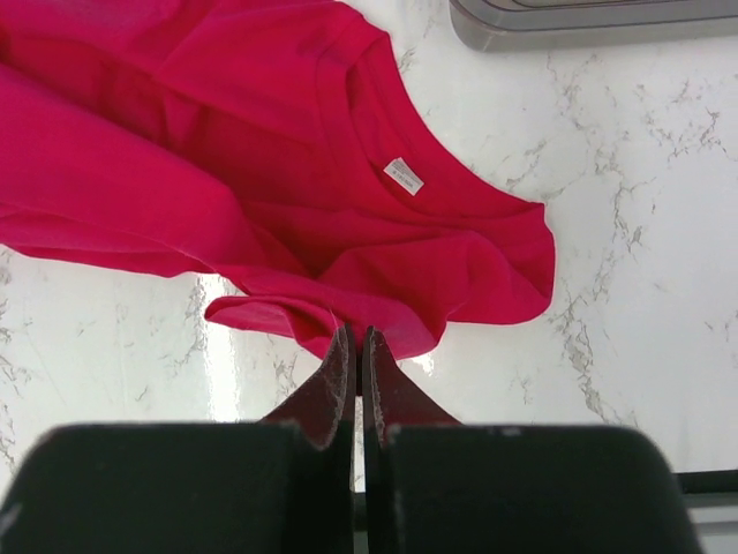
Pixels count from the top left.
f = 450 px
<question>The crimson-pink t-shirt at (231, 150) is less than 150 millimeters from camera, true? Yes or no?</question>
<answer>No</answer>
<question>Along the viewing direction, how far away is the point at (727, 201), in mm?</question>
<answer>Maybe 314 millimeters.</answer>
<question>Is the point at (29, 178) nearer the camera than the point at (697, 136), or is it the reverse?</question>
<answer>The point at (29, 178) is closer.</answer>
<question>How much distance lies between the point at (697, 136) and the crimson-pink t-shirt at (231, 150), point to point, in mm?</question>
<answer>Roughly 322 millimeters in a straight line.</answer>
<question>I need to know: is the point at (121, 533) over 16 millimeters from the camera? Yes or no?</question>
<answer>Yes</answer>
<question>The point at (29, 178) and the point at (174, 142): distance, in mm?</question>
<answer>About 85 millimeters.</answer>
